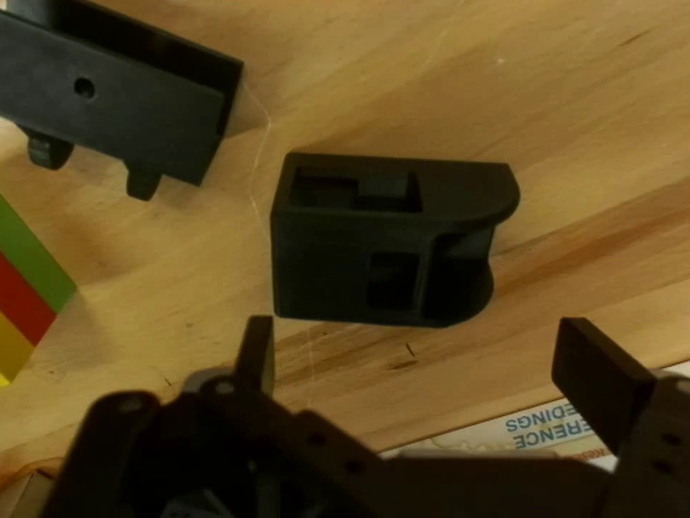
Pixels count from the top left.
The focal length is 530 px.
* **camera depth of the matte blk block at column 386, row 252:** 0.164 m
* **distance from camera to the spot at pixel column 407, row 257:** 0.168 m
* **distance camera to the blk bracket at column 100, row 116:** 0.152 m
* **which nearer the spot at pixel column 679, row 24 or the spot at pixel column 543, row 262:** The spot at pixel column 679, row 24
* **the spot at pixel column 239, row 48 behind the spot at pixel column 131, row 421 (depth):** 0.074 m
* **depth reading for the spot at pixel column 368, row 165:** 0.186 m
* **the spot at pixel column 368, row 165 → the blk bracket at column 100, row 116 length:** 0.088 m
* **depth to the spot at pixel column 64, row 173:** 0.201 m
